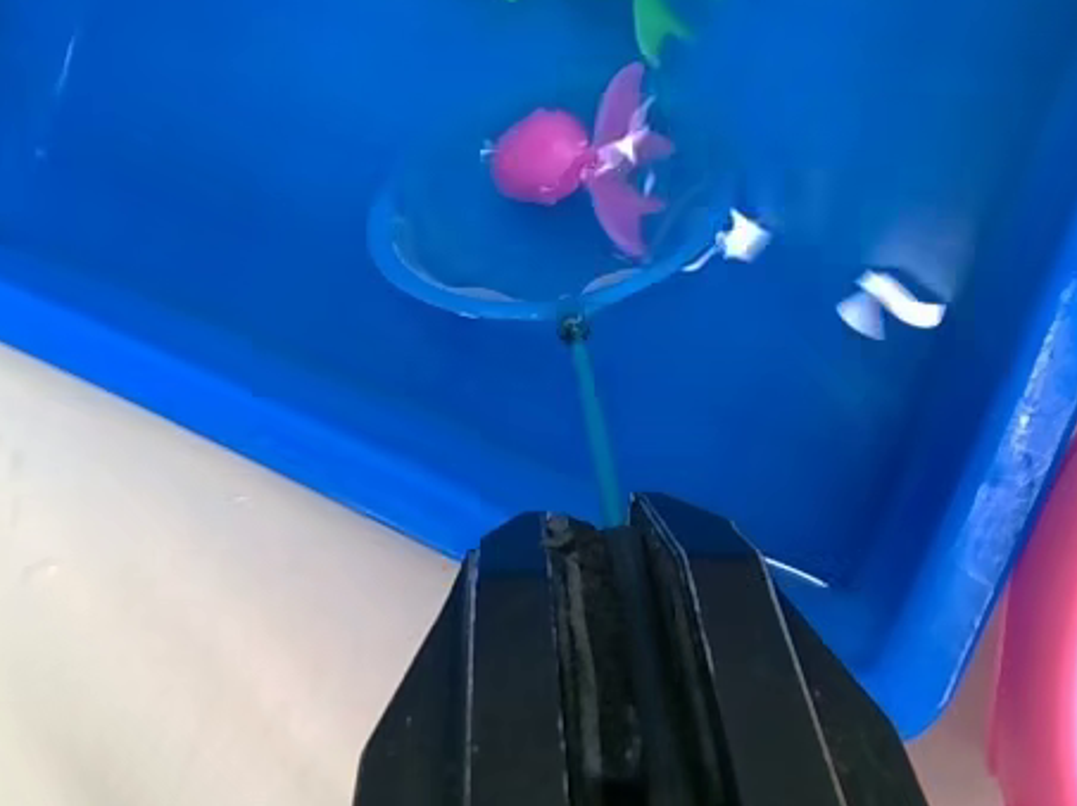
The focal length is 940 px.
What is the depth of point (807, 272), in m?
0.18
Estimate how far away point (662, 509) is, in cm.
8.4
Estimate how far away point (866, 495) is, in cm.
18.1
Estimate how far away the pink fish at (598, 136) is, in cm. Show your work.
Actual size ≈ 3.0 cm
Edge pixels: (571, 193), (634, 65)
Size in pixels = √((634 − 571)² + (193 − 65)²) = 143 px
Depth = focal length × actual size / size in pixels = 940 × 3.0 / 143 = 19.7 cm
